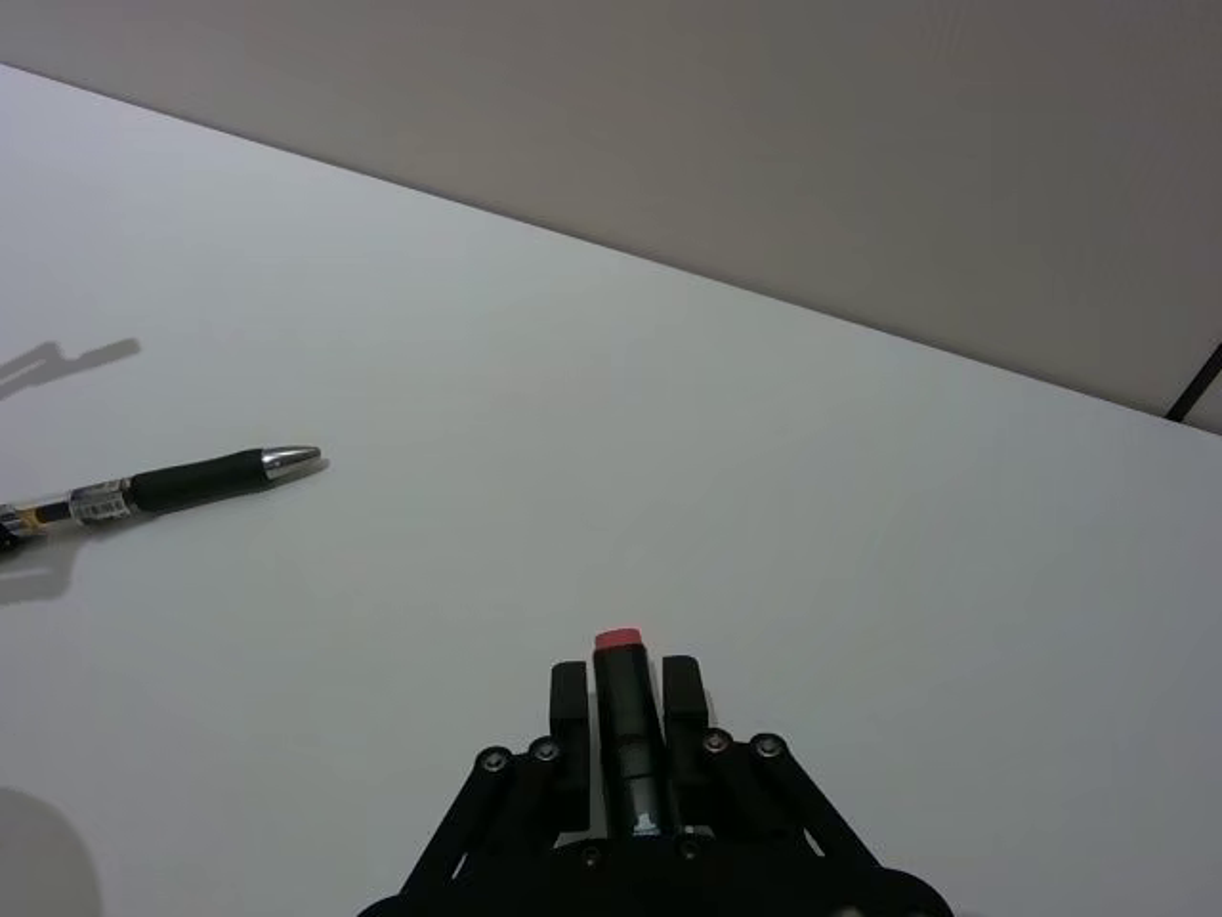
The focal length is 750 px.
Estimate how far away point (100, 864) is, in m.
0.17
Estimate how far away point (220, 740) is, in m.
0.19
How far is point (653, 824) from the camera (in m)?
0.14
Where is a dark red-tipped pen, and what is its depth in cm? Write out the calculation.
Location: (619, 726)
Edges: (600, 735), (661, 730)
Span in pixels = sqrt((661 - 600)^2 + (735 - 730)^2) = 61 px
Actual span ≈ 1.2 cm
Depth = focal length * actual span / span in pixels = 750 * 1.2 / 61 = 14.8 cm
